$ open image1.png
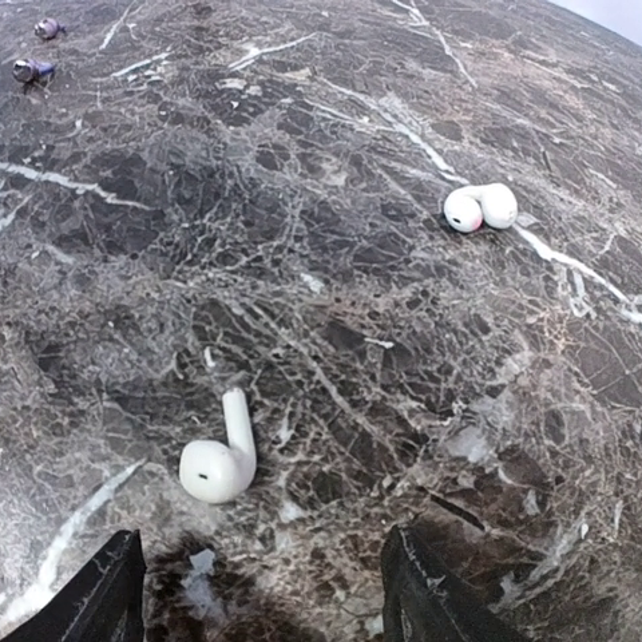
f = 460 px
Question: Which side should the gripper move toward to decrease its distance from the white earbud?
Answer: Left

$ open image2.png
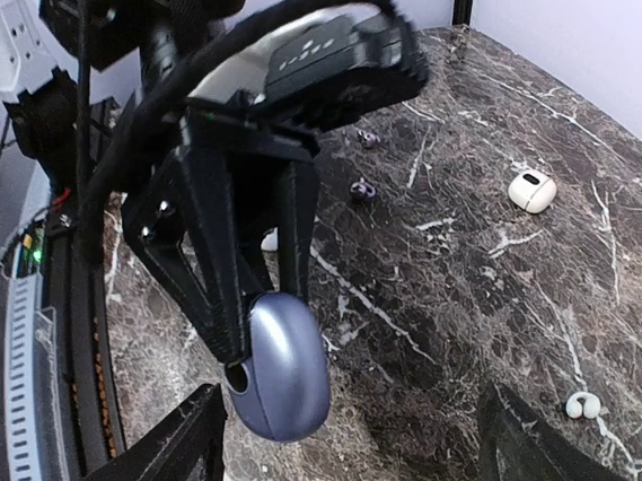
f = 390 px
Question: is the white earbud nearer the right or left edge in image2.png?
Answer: Right

